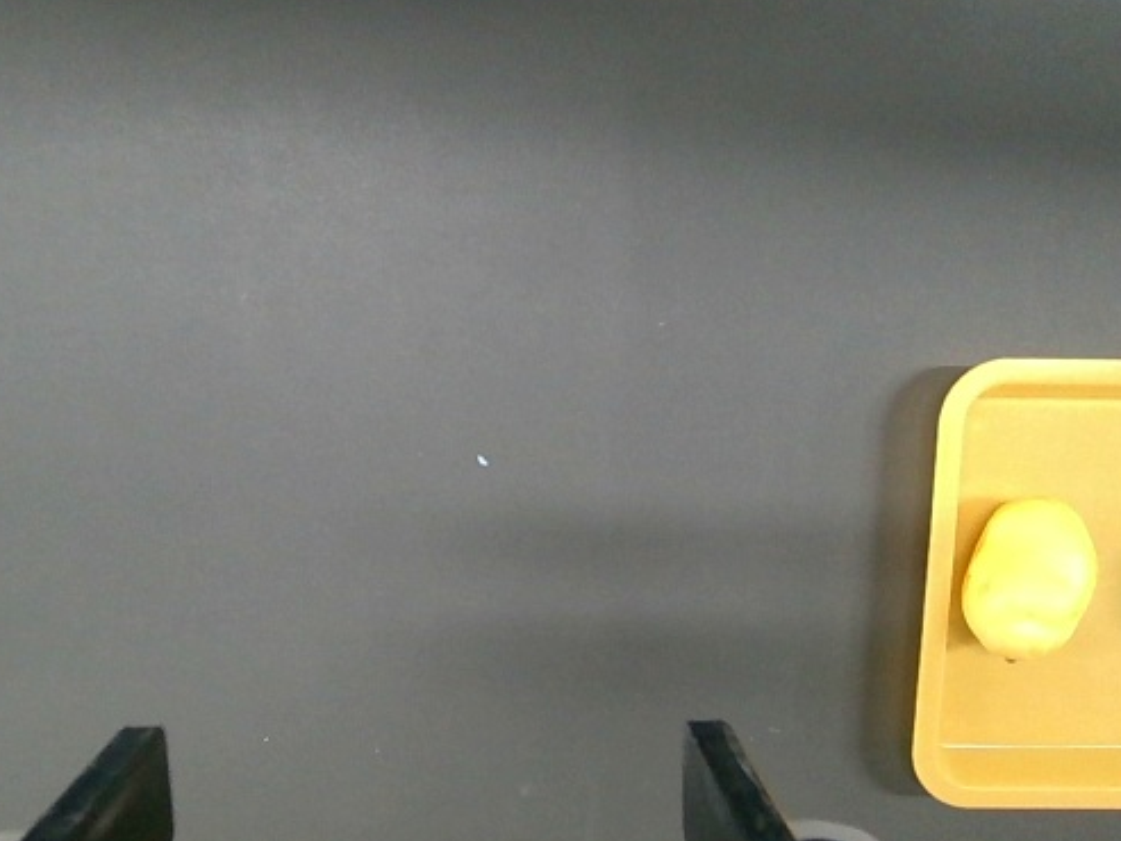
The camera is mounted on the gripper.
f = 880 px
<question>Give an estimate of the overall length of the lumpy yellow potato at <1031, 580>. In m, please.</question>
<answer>0.093</answer>
